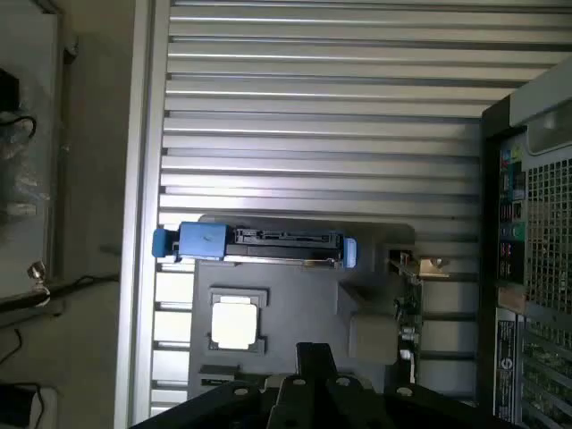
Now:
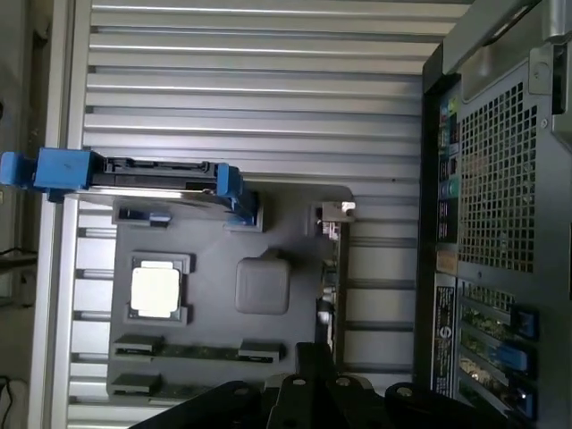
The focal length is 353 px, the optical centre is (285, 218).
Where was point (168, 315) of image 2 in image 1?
[246, 347]
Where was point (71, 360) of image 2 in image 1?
[152, 387]
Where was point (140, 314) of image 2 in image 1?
[220, 346]
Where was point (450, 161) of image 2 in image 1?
[513, 205]
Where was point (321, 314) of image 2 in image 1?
[402, 352]
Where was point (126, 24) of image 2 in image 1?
[199, 71]
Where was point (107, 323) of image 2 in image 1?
[186, 353]
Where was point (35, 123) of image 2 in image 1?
[65, 137]
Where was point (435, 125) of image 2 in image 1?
[496, 168]
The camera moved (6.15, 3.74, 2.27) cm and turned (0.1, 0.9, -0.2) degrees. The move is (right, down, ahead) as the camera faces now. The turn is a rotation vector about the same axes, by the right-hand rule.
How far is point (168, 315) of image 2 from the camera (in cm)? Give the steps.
Match in image 1: (246, 347)
Lens distortion: small
With the camera's turn undone = (246, 347) rotated by (-0.1, -0.9, 0.2) degrees = (240, 348)
Shift in x = 240 − 168 = 72 px
Pixels from centre = 240 − 285 = -45 px
Depth = (focal length × move right − pixels from centre × move ahead) ÷ shift = (353 × 6.15 − (-45) × 2.27) ÷ 72 = (2170.95 − (-102.15)) ÷ 72 = 2273.1 ÷ 72 = 31.6 cm
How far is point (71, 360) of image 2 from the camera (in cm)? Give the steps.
Match in image 1: (152, 387)
Lens distortion: small
With the camera's turn undone = (152, 387) rotated by (-0.1, -0.9, 0.2) degrees = (145, 388)
Shift in x = 145 − 71 = 74 px
Pixels from centre = 145 − 285 = -140 px
Depth = (focal length × move right − pixels from centre × move ahead) ÷ shift = (353 × 6.15 − (-140) × 2.27) ÷ 74 = (2170.95 − (-317.8)) ÷ 74 = 2488.75 ÷ 74 = 33.6 cm
